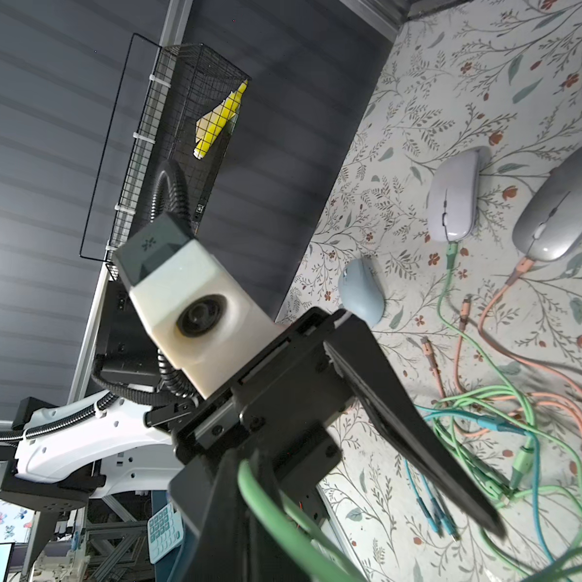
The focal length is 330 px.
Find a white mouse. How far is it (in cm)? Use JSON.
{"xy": [450, 201], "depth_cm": 40.7}
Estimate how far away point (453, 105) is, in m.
0.46
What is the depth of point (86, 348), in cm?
69.7
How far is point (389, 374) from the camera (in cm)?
13.9
